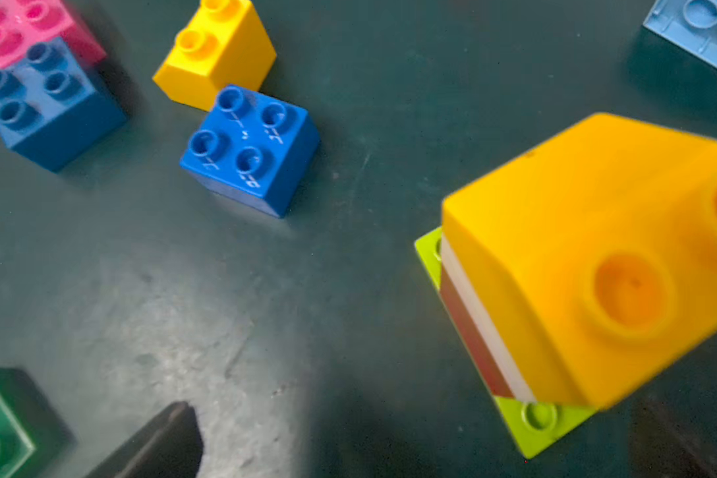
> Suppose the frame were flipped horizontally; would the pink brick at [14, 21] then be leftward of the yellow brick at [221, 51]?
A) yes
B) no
B
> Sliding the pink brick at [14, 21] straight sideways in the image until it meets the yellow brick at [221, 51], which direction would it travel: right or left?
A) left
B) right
B
